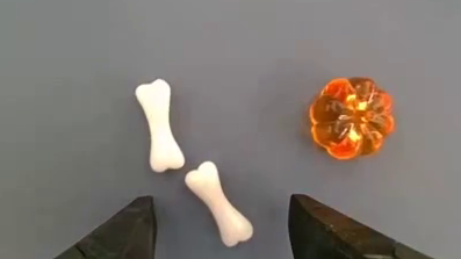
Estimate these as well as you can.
open gripper how much for the orange pumpkin at (351, 117) in centimeters? Leave out the unit.
=> 2.4
Quick one: depth of the orange pumpkin at (351, 117) in centimeters? Leave out the unit.
=> 10.6
